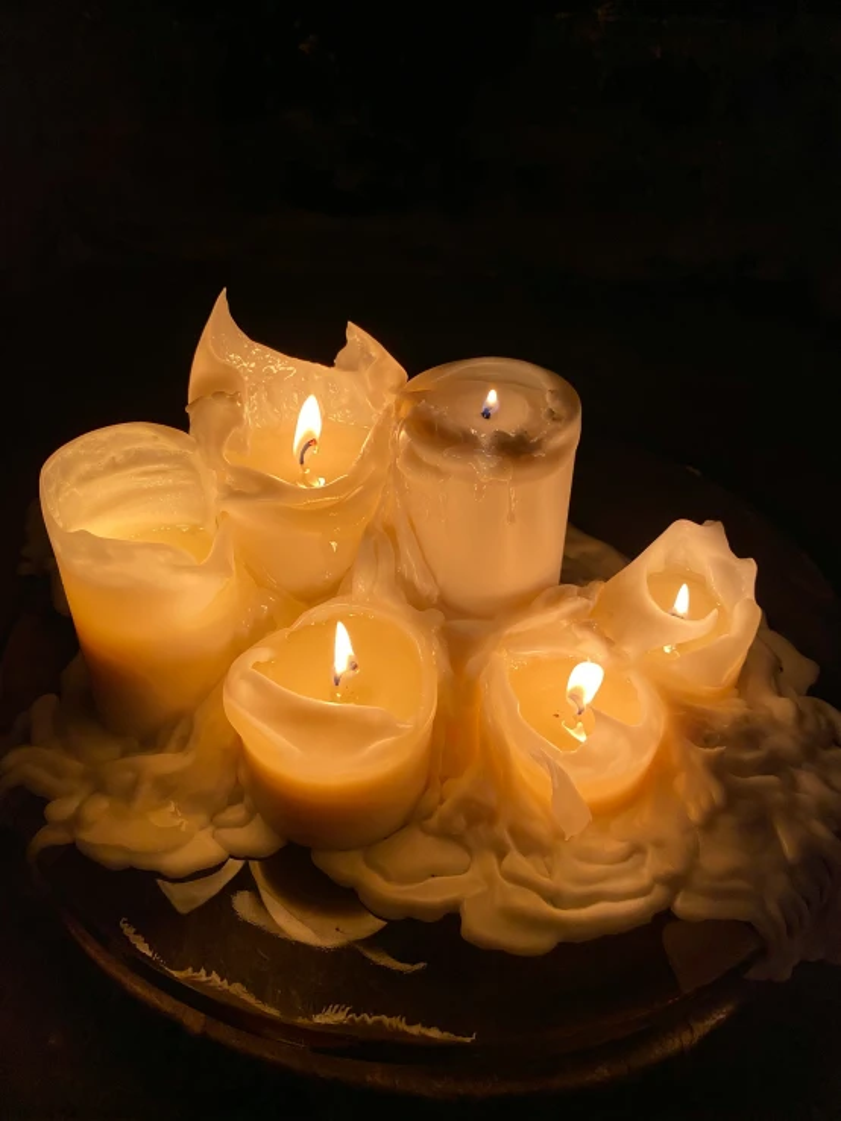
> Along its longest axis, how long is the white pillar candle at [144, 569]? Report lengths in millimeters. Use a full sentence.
The object referred to as the white pillar candle at [144, 569] is roughly 106 millimeters long.
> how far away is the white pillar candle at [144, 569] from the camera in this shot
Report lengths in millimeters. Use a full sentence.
The white pillar candle at [144, 569] has a depth from the camera of 526 millimeters.
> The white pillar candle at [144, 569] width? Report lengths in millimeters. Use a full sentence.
The white pillar candle at [144, 569] is roughly 61 millimeters across.
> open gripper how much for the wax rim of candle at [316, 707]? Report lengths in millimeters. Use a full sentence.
The width across the wax rim of candle at [316, 707] works out to 69 millimeters.
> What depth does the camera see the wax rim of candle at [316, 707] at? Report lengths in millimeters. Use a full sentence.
The distance from the camera to the wax rim of candle at [316, 707] is 498 millimeters.
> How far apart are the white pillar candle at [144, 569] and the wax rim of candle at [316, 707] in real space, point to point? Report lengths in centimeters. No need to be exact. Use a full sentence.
The 3D distance between the white pillar candle at [144, 569] and the wax rim of candle at [316, 707] comes to 8 centimeters.
